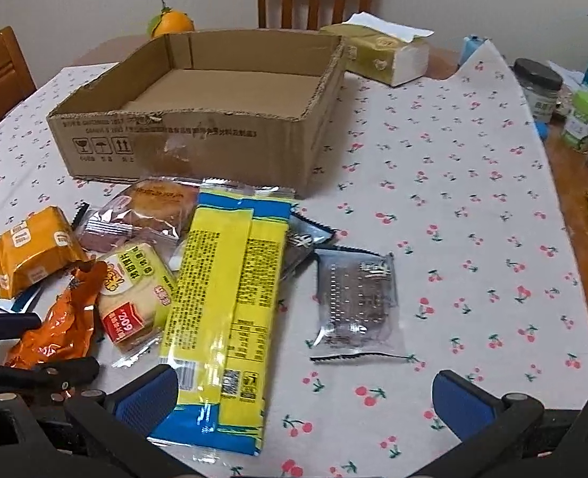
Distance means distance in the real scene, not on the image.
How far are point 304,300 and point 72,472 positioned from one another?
224 millimetres

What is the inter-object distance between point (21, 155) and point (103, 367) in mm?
365

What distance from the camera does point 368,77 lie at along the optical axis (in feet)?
1.700

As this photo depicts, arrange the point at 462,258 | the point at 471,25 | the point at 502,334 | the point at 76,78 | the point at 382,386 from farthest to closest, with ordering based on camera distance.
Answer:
1. the point at 471,25
2. the point at 76,78
3. the point at 462,258
4. the point at 502,334
5. the point at 382,386

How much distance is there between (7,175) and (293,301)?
0.404 metres

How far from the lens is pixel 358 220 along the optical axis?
1.060 feet

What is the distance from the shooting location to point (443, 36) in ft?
3.898

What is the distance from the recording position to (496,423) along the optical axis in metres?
0.070

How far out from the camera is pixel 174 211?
0.298m

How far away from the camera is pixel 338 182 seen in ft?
1.170

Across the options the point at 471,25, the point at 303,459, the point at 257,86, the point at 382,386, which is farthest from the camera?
the point at 471,25

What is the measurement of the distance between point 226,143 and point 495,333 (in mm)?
250

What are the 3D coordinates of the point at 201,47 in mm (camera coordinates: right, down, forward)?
(-130, -271, 501)

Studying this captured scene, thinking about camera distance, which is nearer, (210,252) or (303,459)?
(303,459)

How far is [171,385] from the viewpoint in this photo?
0.397 ft

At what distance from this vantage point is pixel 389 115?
447 millimetres

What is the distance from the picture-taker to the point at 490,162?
1.274 feet

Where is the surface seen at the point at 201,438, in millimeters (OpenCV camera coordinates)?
(-52, 109, 195)

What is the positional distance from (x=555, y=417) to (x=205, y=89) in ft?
1.638

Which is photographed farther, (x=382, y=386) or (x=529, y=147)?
(x=529, y=147)

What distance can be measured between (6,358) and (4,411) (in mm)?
219

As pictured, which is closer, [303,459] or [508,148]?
[303,459]

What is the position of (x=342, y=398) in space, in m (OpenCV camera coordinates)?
(0.028, 0.094, 0.219)
